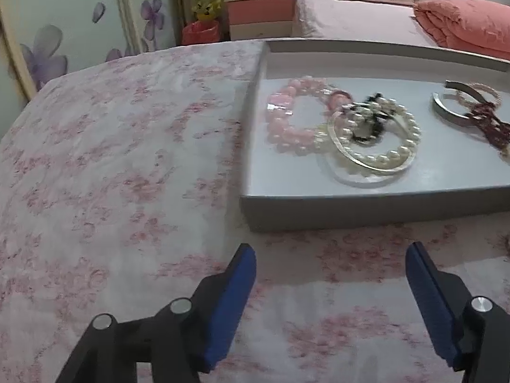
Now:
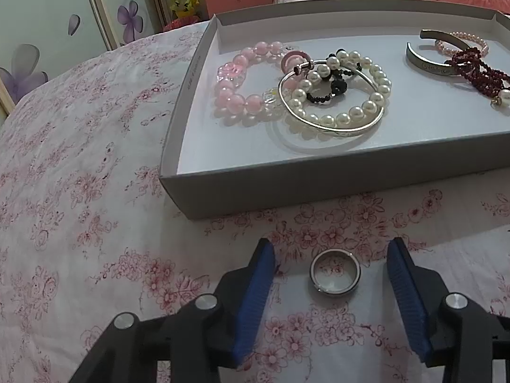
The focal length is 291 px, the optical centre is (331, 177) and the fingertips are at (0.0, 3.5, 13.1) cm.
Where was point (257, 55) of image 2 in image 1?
[302, 87]
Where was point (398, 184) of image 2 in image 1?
[424, 219]
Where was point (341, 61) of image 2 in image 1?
[381, 106]
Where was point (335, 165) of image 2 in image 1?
[379, 201]
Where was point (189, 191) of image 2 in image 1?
[263, 210]
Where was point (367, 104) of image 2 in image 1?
[401, 149]
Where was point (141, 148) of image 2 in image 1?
[197, 161]
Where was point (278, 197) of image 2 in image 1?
[332, 221]
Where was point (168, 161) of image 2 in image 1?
[245, 183]
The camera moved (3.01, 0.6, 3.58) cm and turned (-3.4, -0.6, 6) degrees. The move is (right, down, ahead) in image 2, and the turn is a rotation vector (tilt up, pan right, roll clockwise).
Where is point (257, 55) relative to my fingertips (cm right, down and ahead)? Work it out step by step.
Match in image 1: (302, 87)
Lens distortion: too large to triangulate
Depth ≈ 22.3 cm
Right of the camera ≈ -6.3 cm
Down from the camera ≈ -10.2 cm
From the fingertips = (right, down, depth) - fingertips = (-6.3, -10.2, 22.3) - (0.0, 3.5, 13.1) = (-6.3, -13.7, 9.2) cm
Is that point where the fingertips would close? no
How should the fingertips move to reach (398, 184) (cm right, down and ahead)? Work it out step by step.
Match in image 1: (424, 219)
Lens distortion: too large to triangulate
Depth ≈ 14.6 cm
Right of the camera = (x - centre x) * depth / focal length = (398 - 331) * 14.6 / 291 = 3.4 cm
Down from the camera = (y - centre y) * depth / focal length = (184 - 177) * 14.6 / 291 = 0.4 cm
From the fingertips = (right, down, depth) - fingertips = (3.4, 0.4, 14.6) - (0.0, 3.5, 13.1) = (3.4, -3.1, 1.5) cm
Is that point where the fingertips would close? no
